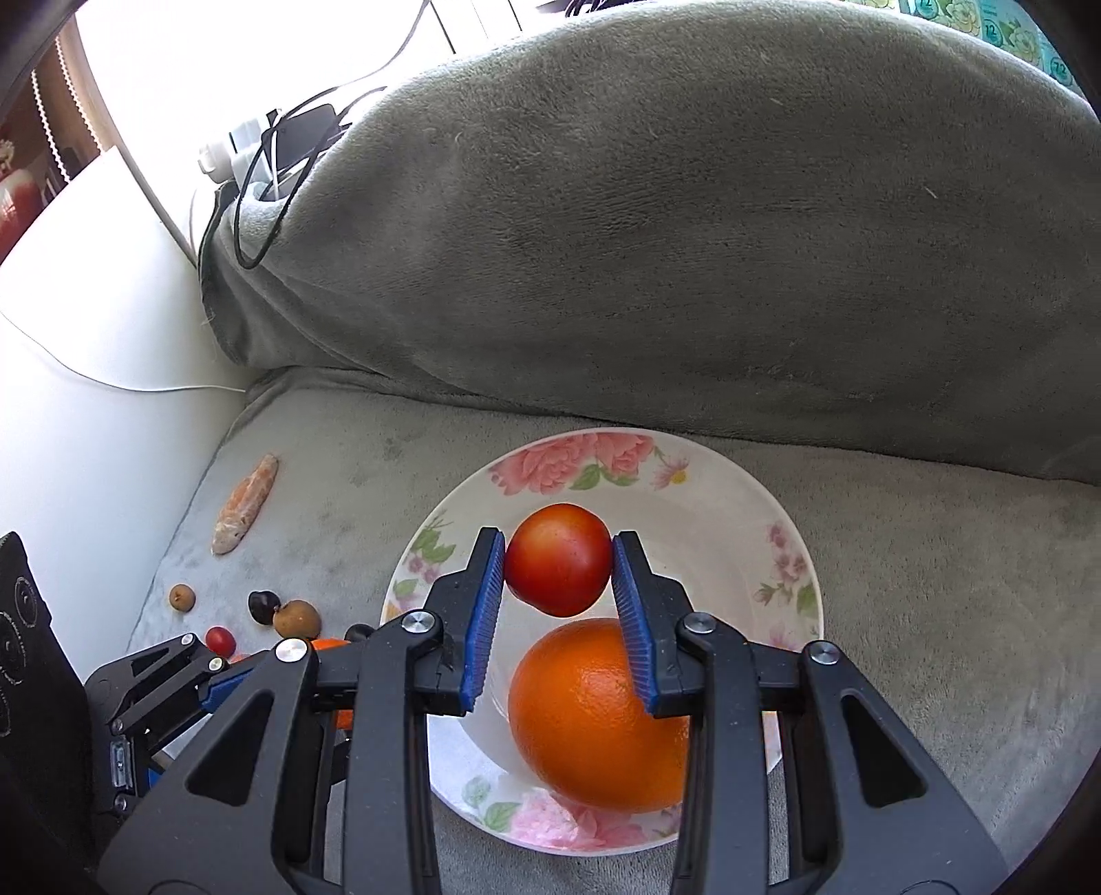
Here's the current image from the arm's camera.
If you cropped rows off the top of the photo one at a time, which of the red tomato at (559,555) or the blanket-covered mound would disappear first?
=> The blanket-covered mound.
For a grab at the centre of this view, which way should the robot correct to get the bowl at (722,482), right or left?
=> Right.
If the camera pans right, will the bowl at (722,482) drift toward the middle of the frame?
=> Yes.
